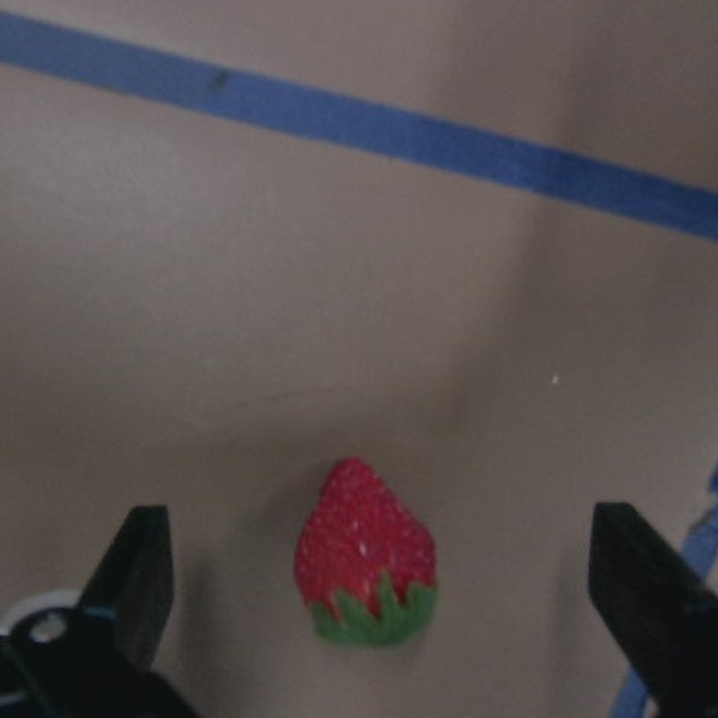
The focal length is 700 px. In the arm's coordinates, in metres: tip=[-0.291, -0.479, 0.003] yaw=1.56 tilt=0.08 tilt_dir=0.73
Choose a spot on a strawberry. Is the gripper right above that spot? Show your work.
Strawberry: at (364, 549)
Going straight down, the gripper lands at: (378, 525)
Offset right in the image ~ -0.004 m
Offset up in the image ~ 0.001 m
Image right, in the arm's axes = (cos(yaw), sin(yaw)) = (cos(1.56), sin(1.56)) = (0.011, 1.000)
Image up, in the arm's axes = (-sin(yaw), cos(yaw)) = (-1.000, 0.011)
Move = offset right * image right + offset up * image up = -0.004 * (0.011, 1.000) + 0.001 * (-1.000, 0.011) = (-0.001, -0.004) m
New position = tip + move = (-0.291, -0.479) + (-0.001, -0.004) = (-0.292, -0.483) m
Distance to move = sqrt((-0.001)**2 + (-0.004)**2) = 0.004 m
Lined up (within 0.02 m)? 0.004 < 0.02, so yes
